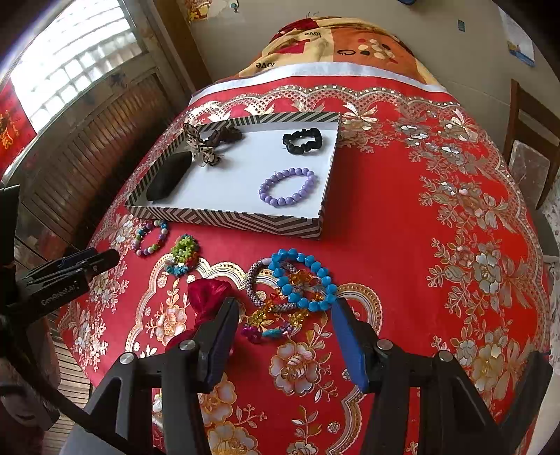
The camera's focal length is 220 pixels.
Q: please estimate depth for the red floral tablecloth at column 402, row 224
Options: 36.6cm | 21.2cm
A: 21.2cm
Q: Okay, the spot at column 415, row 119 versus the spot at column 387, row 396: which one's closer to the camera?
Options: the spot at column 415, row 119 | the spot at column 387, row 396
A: the spot at column 387, row 396
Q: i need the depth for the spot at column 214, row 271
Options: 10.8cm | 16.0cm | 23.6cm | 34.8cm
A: 23.6cm
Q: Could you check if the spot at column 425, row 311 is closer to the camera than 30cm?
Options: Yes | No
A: Yes
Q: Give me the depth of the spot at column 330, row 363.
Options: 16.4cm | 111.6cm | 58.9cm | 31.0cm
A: 16.4cm
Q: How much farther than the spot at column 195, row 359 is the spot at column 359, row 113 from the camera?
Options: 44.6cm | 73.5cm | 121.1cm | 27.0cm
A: 27.0cm
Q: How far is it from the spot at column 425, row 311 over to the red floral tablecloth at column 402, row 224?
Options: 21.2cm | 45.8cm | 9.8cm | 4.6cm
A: 9.8cm
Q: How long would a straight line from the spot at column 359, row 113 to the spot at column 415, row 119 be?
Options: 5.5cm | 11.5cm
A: 11.5cm
